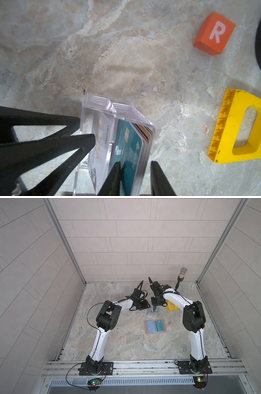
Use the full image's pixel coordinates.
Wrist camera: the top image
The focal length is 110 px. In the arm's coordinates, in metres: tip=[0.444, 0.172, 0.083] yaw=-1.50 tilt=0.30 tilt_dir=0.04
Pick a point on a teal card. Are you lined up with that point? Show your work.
Teal card: pixel (132, 147)
Where the gripper would land: (135, 168)
Offset right in the picture ≈ -0.003 m
Offset up in the picture ≈ 0.021 m
Picture right, in the arm's axes = (cos(yaw), sin(yaw)) = (cos(-1.50), sin(-1.50)) = (0.071, -0.997)
Picture up, in the arm's axes = (-sin(yaw), cos(yaw)) = (0.997, 0.071)
Move = offset right × picture right + offset up × picture up = -0.003 × (0.071, -0.997) + 0.021 × (0.997, 0.071) = (0.021, 0.004) m
Target = tip + move = (0.444, 0.172) + (0.021, 0.004) = (0.465, 0.176) m
Distance to move = √(0.021² + 0.004²) = 0.021 m
Lined up (within 0.02 m)? 0.021 ≥ 0.02, so no
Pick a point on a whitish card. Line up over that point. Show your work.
Whitish card: pixel (102, 135)
Where the gripper would land: (135, 168)
Offset right in the picture ≈ -0.036 m
Offset up in the picture ≈ 0.016 m
Picture right, in the arm's axes = (cos(yaw), sin(yaw)) = (cos(-1.50), sin(-1.50)) = (0.071, -0.997)
Picture up, in the arm's axes = (-sin(yaw), cos(yaw)) = (0.997, 0.071)
Move = offset right × picture right + offset up × picture up = -0.036 × (0.071, -0.997) + 0.016 × (0.997, 0.071) = (0.013, 0.037) m
Target = tip + move = (0.444, 0.172) + (0.013, 0.037) = (0.457, 0.209) m
Distance to move = √(0.013² + 0.037²) = 0.039 m
Lined up already (within 0.02 m)? 0.039 ≥ 0.02, so no
